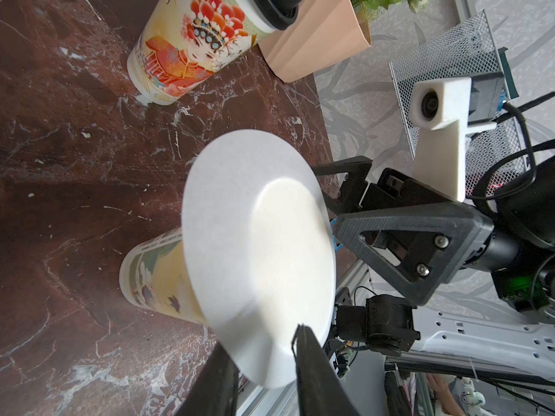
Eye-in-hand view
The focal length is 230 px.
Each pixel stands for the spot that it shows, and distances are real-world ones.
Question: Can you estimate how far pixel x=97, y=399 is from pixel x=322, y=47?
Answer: About 545 millimetres, straight-line.

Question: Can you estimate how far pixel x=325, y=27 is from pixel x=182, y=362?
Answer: About 505 millimetres, straight-line.

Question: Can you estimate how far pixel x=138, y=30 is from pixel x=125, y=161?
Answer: About 157 millimetres, straight-line.

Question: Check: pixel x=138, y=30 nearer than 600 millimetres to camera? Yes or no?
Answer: yes

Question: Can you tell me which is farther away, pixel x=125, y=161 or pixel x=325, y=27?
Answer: Pixel x=325, y=27 is further.

